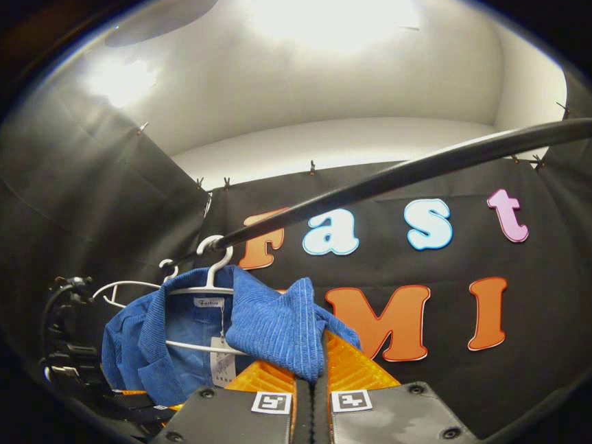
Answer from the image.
Calculate the distance from pixel 225,158 to pixel 411,145. (Unit: feet) Answer: 6.5
How far off is pixel 422,257 from pixel 184,190? (Unit: feet) Answer: 4.1
Which object, pixel 225,158 or pixel 370,95, has more distance to the camera? Answer: pixel 225,158
From this vantage point, how far off is pixel 473,290? (Unit: feet) Answer: 1.7
Pixel 473,290 is how far from pixel 370,95? (Unit: feet) Answer: 6.9
